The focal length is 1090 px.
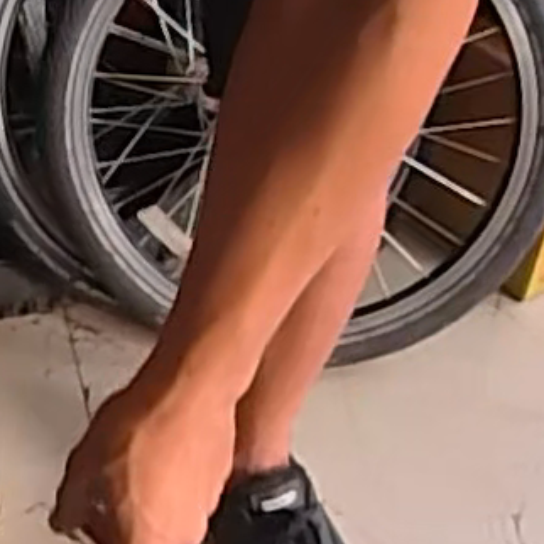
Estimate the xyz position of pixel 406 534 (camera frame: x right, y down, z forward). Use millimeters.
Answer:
(110, 217, 969)

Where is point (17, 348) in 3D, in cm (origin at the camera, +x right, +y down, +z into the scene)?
(-24.9, 7.5, 107.1)

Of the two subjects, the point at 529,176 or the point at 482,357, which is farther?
the point at 482,357

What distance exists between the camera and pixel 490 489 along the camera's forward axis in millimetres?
1007

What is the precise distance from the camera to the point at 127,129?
104.1cm

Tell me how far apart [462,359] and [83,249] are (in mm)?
386

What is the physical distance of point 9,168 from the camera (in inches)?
39.26

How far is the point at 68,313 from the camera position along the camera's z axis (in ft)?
3.613

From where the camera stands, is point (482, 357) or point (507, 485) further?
point (482, 357)

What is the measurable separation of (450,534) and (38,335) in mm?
422

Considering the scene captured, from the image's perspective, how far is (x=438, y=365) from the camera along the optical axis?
43.53 inches

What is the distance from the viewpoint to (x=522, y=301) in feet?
3.786

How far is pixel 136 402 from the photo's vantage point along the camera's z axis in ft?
1.791

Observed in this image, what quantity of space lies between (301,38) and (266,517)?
52.3 cm

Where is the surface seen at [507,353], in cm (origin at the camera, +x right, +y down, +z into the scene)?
(22.9, 7.7, 112.1)

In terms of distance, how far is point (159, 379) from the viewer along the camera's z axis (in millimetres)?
533

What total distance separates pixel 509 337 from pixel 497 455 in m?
0.142

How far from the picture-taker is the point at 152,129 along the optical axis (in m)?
1.048

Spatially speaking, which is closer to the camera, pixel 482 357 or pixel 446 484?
pixel 446 484

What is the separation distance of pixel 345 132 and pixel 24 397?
70.5 centimetres

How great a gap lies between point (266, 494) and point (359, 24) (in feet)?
1.763
